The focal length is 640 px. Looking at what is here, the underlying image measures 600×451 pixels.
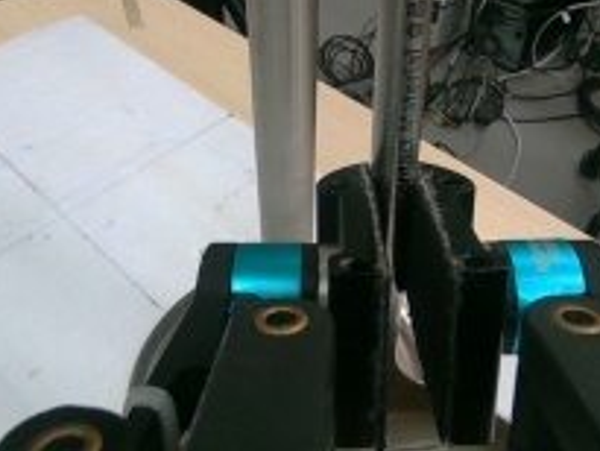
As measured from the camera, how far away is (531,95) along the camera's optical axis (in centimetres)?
155.9

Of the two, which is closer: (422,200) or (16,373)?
(422,200)

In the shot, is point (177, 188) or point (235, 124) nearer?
point (177, 188)

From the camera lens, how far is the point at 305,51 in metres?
0.159

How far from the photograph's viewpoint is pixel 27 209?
0.376 m

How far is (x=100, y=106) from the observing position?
441 mm

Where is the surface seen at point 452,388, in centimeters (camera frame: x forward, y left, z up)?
(8.2, -2.0, -2.1)

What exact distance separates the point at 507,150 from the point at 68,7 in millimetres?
1091

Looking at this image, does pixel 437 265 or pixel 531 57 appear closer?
pixel 437 265

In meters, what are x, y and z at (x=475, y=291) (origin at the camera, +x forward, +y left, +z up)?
(0.079, -0.022, -0.008)

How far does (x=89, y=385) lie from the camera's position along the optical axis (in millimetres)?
300

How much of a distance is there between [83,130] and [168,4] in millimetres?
197

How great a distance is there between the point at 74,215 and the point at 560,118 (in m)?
1.374

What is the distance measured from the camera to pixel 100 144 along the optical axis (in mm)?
414

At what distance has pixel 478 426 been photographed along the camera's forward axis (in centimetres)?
8.4

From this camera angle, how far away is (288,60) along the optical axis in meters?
0.159

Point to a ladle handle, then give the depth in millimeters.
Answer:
(405, 21), 89 millimeters

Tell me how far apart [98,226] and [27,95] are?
147mm
